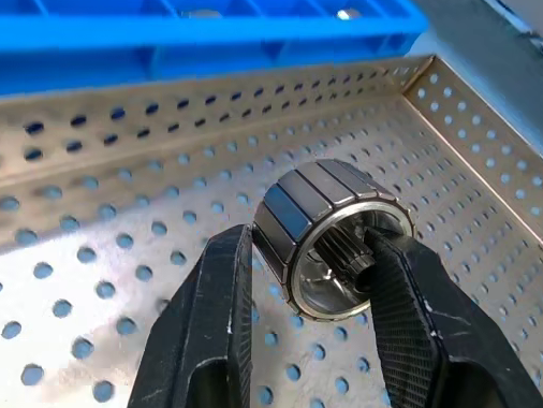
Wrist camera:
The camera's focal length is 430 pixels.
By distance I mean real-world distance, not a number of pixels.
point-to-point distance pixel 306,78–pixel 272,192: 0.139 m
camera-nearest of pixel 272,192 and pixel 489,274: pixel 272,192
pixel 387,100 camera range: 0.322 m
